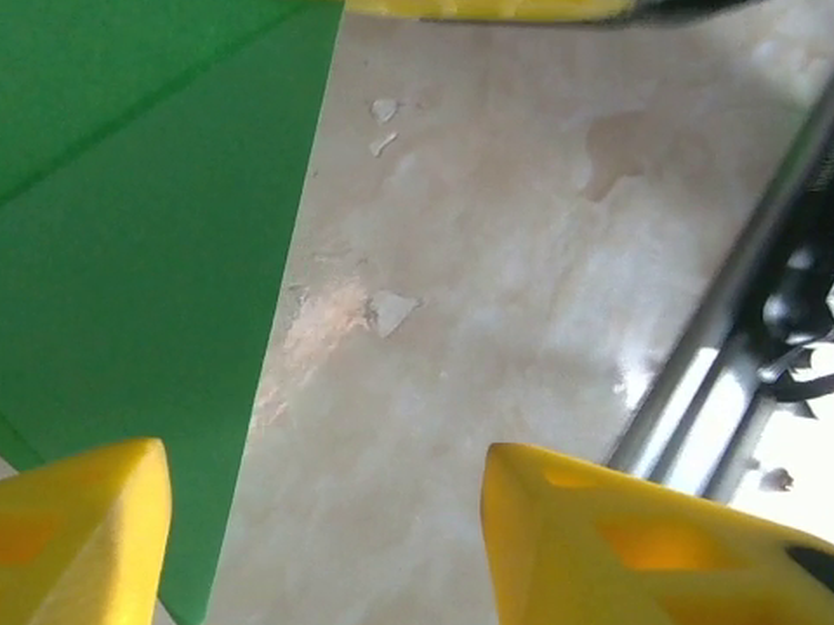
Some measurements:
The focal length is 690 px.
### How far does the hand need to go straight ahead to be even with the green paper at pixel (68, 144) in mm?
46 millimetres

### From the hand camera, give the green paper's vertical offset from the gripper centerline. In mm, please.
Up by 32 millimetres

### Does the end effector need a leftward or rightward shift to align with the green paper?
Left

